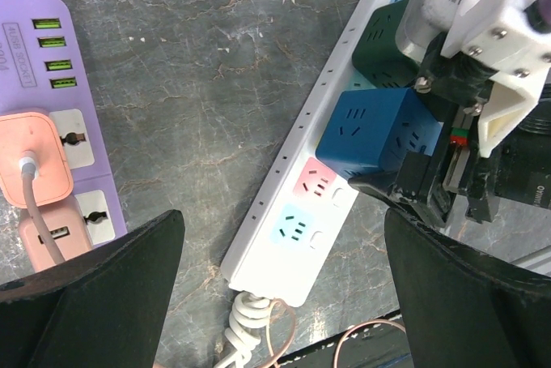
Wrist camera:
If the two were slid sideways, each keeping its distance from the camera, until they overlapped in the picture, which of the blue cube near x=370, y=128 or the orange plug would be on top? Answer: The orange plug.
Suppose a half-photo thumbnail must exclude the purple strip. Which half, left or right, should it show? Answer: Right.
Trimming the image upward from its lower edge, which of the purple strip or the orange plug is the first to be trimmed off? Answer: The orange plug.
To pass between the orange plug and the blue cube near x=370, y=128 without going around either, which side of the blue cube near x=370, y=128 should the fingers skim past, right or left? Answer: Left.
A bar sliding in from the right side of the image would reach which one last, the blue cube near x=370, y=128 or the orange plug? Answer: The orange plug.
